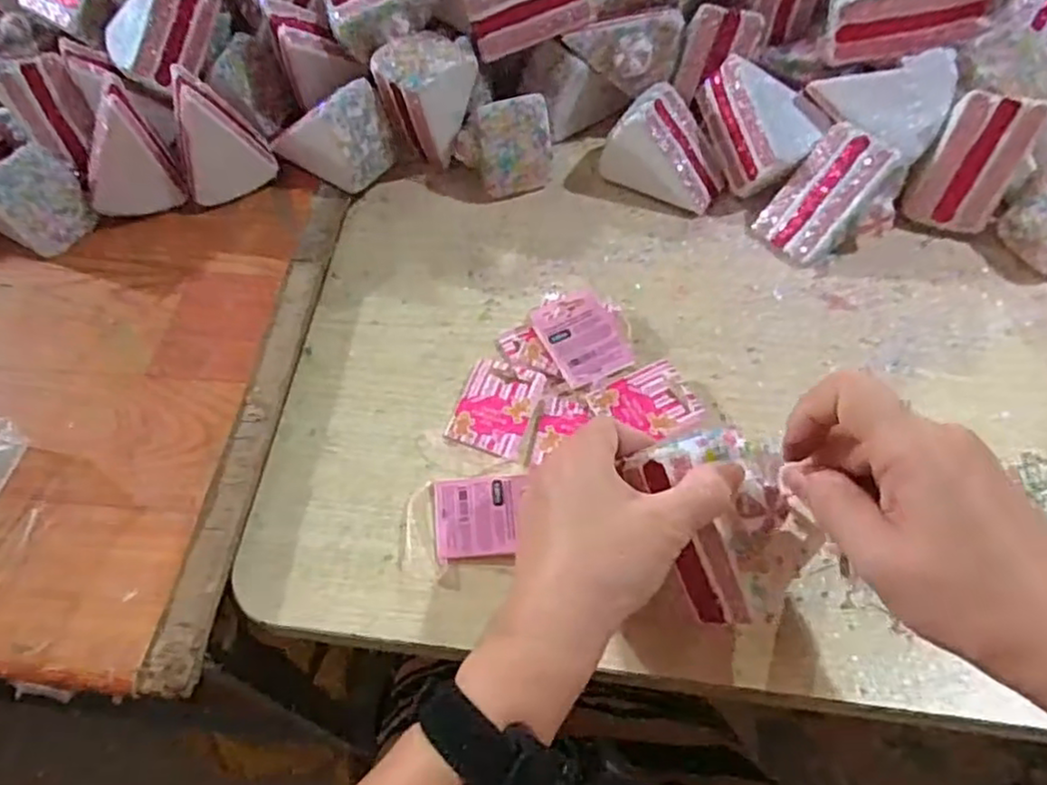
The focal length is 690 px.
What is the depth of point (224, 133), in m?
0.47
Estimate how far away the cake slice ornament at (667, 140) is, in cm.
50.9
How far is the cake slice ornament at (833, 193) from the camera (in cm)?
46.8
